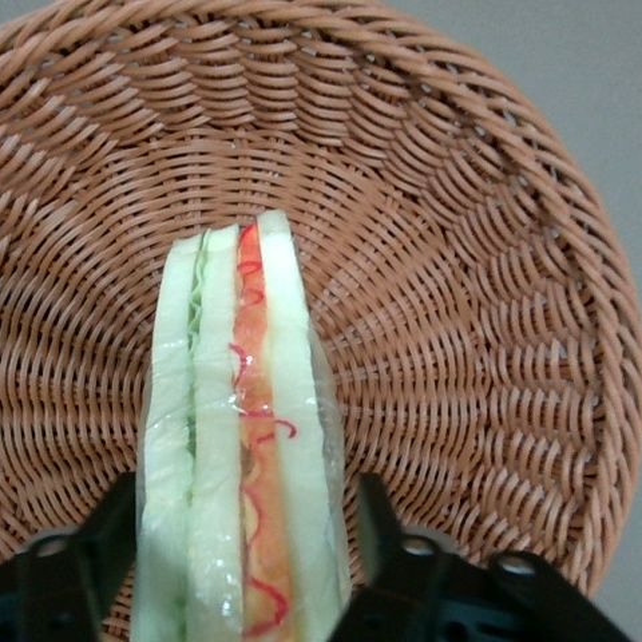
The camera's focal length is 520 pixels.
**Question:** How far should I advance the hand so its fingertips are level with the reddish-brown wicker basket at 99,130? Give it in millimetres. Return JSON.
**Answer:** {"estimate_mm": 53}

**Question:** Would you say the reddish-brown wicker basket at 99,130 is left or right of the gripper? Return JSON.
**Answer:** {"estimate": "left"}

